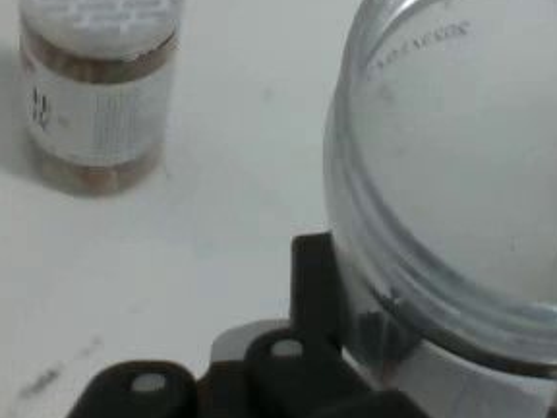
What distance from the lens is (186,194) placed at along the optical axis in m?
0.538

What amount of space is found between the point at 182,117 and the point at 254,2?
85 mm

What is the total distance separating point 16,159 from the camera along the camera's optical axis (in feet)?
1.748

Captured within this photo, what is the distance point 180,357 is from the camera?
1.628 ft

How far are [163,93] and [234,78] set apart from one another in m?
0.093

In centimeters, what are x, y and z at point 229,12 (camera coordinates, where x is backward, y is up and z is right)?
(-59.8, 10.1, -2.5)

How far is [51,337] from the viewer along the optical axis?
0.492 metres

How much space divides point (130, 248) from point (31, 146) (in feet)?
0.221

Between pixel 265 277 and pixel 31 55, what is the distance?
143 millimetres

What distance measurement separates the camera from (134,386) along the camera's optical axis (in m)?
0.140

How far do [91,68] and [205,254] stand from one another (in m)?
0.112

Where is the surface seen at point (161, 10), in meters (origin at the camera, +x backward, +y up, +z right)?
(-0.440, 0.075, -0.044)

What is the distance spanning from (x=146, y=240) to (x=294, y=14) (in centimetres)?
15.7

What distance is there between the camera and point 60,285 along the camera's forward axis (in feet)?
1.655

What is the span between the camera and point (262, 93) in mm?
575

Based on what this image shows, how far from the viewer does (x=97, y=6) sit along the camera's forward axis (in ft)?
1.431

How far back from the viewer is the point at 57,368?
0.486 m

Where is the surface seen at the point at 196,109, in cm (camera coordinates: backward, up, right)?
(-56.3, 4.8, -4.0)
